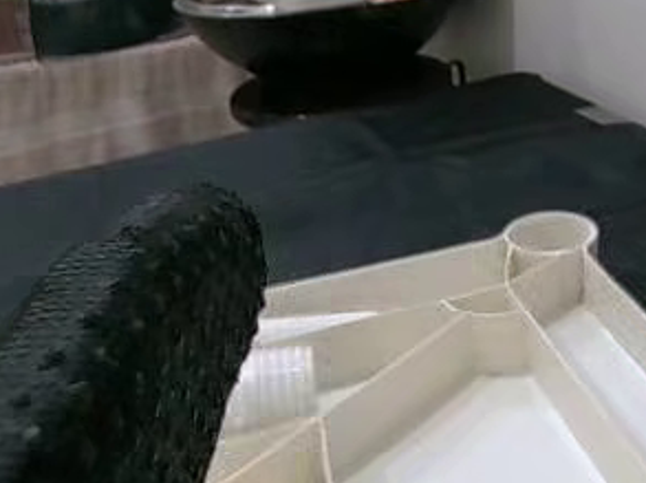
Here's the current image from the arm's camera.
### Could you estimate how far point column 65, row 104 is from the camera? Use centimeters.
125.3 cm

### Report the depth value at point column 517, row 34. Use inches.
37.5 in

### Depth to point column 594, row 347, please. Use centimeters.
43.2 cm

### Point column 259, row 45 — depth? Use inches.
39.2 in

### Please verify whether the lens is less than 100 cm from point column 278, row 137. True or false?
true

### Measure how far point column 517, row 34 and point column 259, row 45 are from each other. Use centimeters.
28.4 cm

